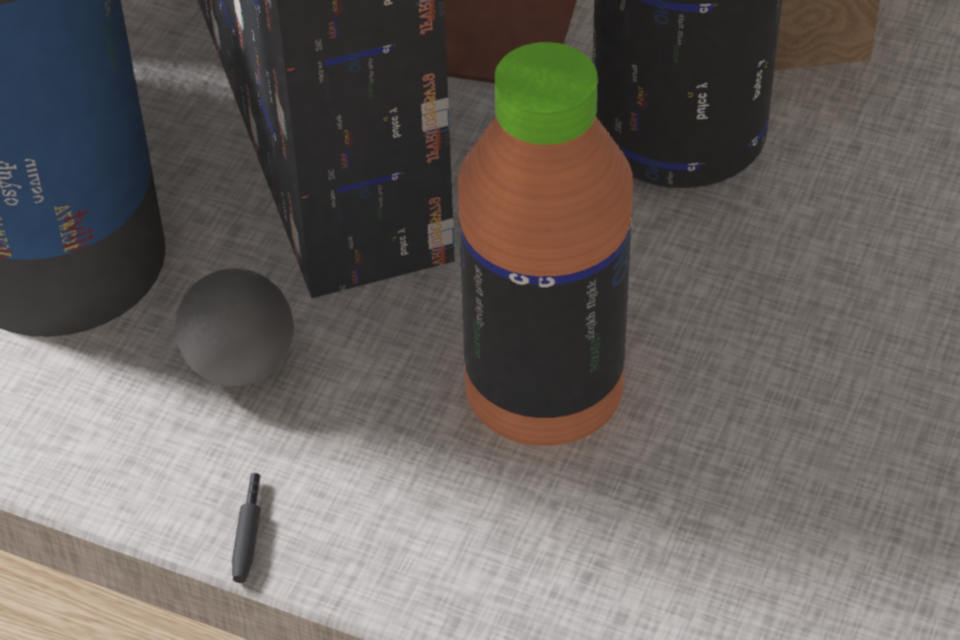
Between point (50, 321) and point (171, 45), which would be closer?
point (50, 321)

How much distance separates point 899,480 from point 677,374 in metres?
0.084

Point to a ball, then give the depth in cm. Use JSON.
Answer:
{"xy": [234, 327], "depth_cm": 72.1}

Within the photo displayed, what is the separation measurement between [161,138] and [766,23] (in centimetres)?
23.3

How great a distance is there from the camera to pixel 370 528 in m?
0.710

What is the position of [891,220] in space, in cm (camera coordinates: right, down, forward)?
(14.9, -3.6, 79.5)

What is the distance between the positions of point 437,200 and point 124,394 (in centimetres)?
12.6

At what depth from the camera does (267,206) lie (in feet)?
2.643

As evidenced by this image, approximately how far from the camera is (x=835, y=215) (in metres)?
0.797

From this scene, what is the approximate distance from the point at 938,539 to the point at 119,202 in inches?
11.48

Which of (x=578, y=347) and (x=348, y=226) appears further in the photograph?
(x=348, y=226)

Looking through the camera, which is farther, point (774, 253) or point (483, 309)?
point (774, 253)

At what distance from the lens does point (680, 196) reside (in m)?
0.805

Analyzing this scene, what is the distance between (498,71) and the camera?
2.111 ft

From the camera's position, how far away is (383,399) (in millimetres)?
745

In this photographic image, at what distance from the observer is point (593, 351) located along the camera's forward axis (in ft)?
2.300

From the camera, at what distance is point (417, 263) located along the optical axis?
2.556 feet

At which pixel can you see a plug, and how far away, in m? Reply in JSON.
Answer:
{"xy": [246, 532], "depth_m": 0.702}

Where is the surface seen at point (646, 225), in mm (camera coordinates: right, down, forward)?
(60, -34, 796)
